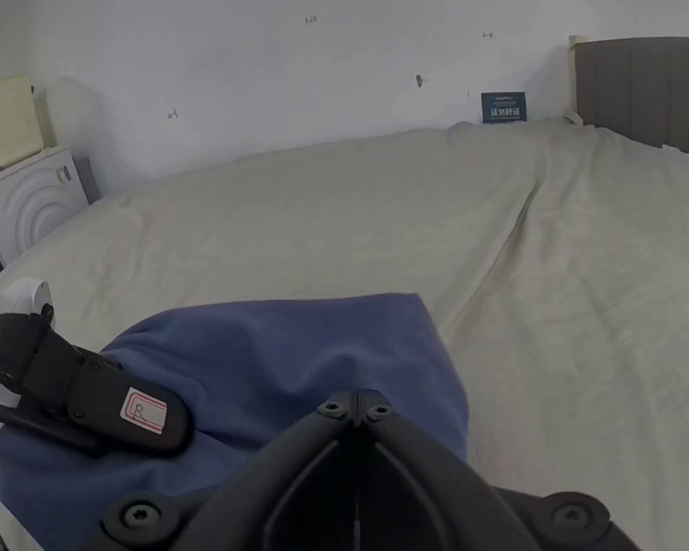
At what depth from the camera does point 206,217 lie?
1.650ft

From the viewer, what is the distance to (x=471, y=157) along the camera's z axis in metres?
0.53

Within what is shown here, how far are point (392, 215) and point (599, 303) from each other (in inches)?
10.08

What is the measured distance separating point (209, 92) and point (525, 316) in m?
1.27

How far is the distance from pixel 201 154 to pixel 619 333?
1.37 meters

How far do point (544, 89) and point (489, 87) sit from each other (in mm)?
228

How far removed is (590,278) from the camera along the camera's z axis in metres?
0.21

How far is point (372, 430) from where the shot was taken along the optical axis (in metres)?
0.08

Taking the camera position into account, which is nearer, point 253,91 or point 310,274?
point 310,274

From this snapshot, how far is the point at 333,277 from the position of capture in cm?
29.0

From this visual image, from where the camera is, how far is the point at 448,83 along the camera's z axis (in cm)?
90.4

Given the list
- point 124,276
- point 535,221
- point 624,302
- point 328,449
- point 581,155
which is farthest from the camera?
point 581,155

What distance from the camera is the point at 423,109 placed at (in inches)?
38.16

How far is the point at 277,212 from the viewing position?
45.9cm

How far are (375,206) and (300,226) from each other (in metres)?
0.10

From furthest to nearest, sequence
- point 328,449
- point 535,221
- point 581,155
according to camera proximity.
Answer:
point 581,155
point 535,221
point 328,449

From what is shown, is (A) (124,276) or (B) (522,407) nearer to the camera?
(B) (522,407)

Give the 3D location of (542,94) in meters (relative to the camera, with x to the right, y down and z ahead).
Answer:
(0.730, -0.660, 0.858)

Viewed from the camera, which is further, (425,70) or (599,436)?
(425,70)

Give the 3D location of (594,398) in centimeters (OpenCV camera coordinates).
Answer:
(14.6, 7.6, 13.5)

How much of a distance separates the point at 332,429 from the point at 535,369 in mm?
149

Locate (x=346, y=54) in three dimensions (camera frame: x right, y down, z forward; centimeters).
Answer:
(0.2, -76.0, 88.8)

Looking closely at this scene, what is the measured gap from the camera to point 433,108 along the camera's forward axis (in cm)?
96.2
